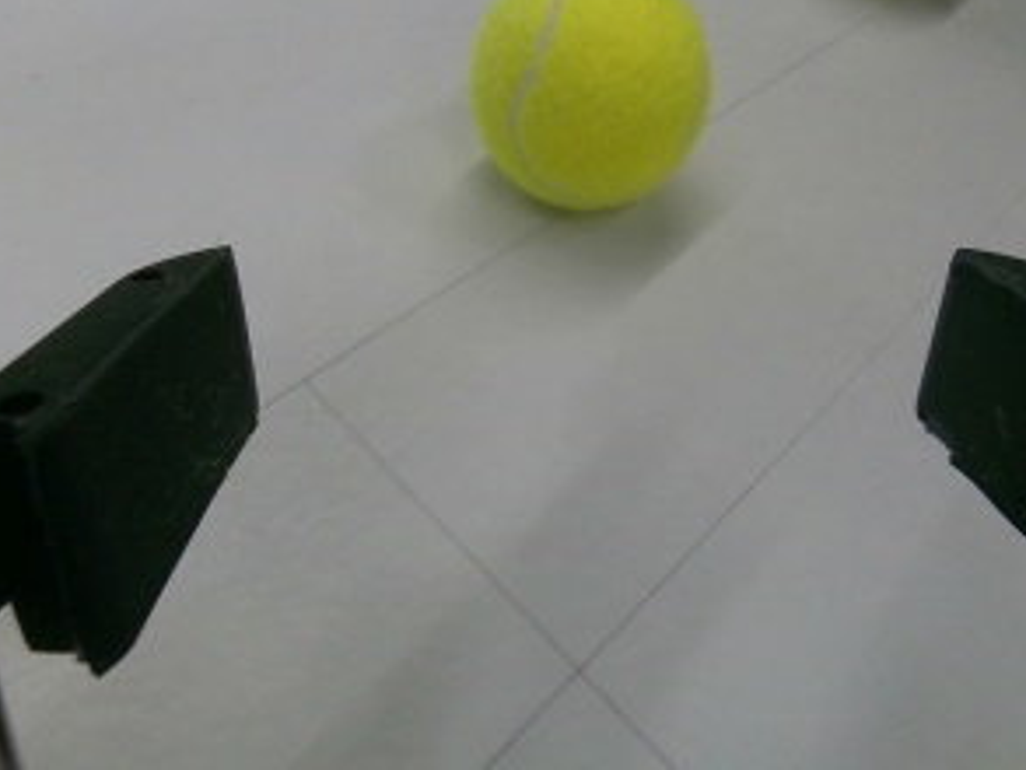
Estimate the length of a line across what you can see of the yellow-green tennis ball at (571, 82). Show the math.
True size ≈ 6.2 cm
Edge pixels: (470, 82), (709, 82)
Size in the image = 709 − 470 = 239 px
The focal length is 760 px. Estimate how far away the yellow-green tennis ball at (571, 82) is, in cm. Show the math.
Distance = focal length × true size / size in the image = 760 × 6.2 / 239 = 19.7 cm
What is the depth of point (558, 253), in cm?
21.5
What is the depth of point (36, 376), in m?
0.07
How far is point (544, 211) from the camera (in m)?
0.23
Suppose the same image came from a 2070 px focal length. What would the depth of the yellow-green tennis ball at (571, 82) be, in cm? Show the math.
Distance = focal length × true size / size in the image = 2070 × 6.2 / 239 = 53.7 cm
